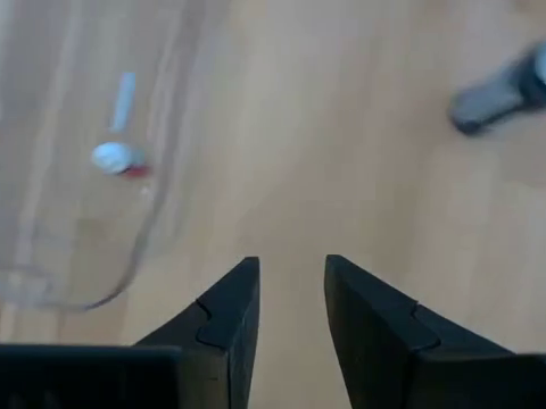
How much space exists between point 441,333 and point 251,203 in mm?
219

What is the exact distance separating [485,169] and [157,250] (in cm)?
25.4

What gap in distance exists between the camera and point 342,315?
0.293 ft

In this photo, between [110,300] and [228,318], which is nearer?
[228,318]

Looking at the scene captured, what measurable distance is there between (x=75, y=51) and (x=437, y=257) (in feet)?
1.040

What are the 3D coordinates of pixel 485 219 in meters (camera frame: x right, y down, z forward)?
(0.158, 0.012, 0.285)

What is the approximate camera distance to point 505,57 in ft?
0.965

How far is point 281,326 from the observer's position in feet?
0.891

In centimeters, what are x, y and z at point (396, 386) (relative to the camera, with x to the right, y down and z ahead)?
(2.1, 3.1, 6.4)

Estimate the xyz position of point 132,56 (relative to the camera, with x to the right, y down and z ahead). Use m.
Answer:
(-0.109, -0.115, 0.277)

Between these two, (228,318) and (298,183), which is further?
(298,183)

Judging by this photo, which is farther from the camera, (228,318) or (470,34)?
(470,34)

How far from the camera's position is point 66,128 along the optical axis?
0.272 meters

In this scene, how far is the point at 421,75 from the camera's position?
11.41 inches

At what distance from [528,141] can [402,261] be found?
13.3cm

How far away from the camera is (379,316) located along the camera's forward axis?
70 millimetres

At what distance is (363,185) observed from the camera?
28.2 centimetres

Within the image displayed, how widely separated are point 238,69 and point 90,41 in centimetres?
11.7

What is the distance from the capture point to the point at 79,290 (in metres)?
0.265

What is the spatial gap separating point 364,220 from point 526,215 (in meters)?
0.121

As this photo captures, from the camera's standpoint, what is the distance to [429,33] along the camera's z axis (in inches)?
11.51
